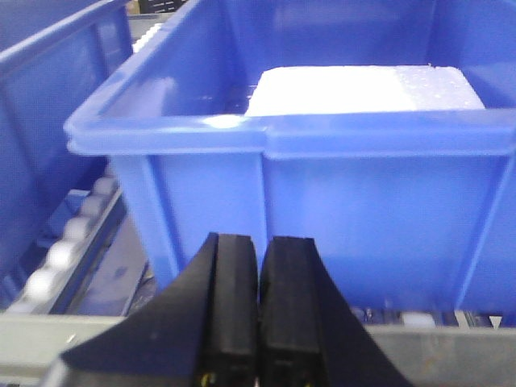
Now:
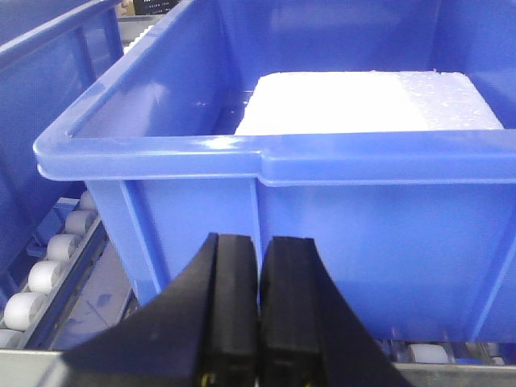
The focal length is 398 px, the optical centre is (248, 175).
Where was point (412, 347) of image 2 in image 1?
[403, 315]
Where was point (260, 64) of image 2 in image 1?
[263, 60]
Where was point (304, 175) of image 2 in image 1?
[304, 148]
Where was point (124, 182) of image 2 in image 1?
[144, 157]
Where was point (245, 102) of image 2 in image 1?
[249, 96]
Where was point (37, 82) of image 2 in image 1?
[56, 74]
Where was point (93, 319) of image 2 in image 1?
[111, 290]
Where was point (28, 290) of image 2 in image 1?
[47, 268]
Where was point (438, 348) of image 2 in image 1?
[426, 315]
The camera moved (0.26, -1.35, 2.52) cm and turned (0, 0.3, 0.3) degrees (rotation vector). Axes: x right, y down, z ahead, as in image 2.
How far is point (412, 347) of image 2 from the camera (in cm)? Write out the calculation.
Match in image 1: (403, 315)
Lens distortion: small
Without the rotation = (403, 315) rotated by (0, -0.3, -0.3) degrees = (401, 314)
Disparity in y = 314 - 347 = -33 px
Pixels from centre = 314 - 175 = 139 px
Depth = (focal length * move down - pixels from centre * move ahead) / disparity = (398 * (-1.35) - 139 * 2.52) / (-33) = (-537.3 - 350.28) / (-33) = -887.58 / (-33) = 26.9 cm
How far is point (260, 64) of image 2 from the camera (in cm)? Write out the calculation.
Match in image 1: (263, 60)
Lens distortion: small
Without the rotation = (263, 60) rotated by (0, -0.3, -0.3) degrees = (260, 60)
Disparity in y = 60 - 64 = -4 px, too small to triangulate
Estimated depth: about 62.6 cm
